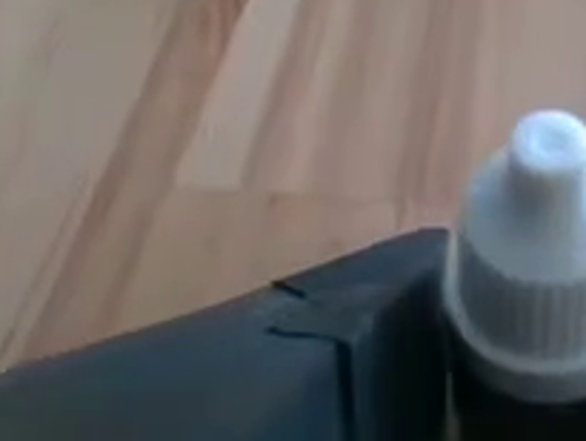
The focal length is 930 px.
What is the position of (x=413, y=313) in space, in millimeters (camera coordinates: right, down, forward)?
(11, 8, 84)

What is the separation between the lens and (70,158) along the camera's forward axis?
0.131 m

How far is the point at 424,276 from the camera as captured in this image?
9.1 centimetres

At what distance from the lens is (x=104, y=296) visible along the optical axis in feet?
0.384

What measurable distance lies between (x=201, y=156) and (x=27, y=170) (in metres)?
0.023

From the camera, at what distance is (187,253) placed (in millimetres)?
118

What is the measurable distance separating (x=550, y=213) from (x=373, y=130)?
0.055 meters

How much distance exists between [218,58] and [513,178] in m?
0.074

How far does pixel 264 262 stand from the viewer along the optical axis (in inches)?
4.53

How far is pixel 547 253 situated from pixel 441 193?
0.146 feet

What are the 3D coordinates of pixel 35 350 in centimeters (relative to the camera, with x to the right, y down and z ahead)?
(-2.8, 1.4, 11.5)

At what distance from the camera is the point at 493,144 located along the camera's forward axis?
11.7 cm

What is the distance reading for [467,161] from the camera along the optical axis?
0.384 ft

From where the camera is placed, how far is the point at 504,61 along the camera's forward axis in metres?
0.125

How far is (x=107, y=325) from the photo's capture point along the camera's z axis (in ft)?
0.376

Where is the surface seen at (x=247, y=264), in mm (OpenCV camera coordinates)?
(-5, 5, 115)
